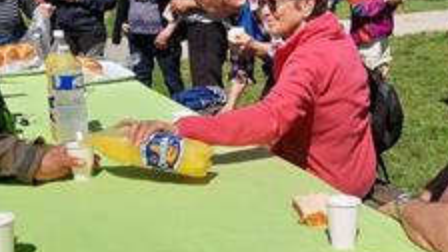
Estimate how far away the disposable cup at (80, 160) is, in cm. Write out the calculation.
Endpoints: (75, 141), (86, 181)
Actual span: about 13.1 cm
Apparent span = sqrt((86 - 75)^2 + (181 - 141)^2) = 41 px
Focal length: about 770 px
Depth = focal length * actual span / apparent span = 770 * 13.1 / 41 = 246.0 cm
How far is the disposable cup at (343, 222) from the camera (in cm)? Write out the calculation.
Endpoints: (345, 194), (338, 250)
Actual span: about 13.4 cm
Apparent span = sqrt((345 - 338)^2 + (250 - 194)^2) = 56 px
Depth = focal length * actual span / apparent span = 770 * 13.4 / 56 = 184.2 cm
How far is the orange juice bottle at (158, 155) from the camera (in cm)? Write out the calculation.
Endpoints: (88, 138), (212, 161)
Actual span: about 38.9 cm
Apparent span = sqrt((212 - 88)^2 + (161 - 138)^2) = 126 px
Depth = focal length * actual span / apparent span = 770 * 38.9 / 126 = 237.7 cm
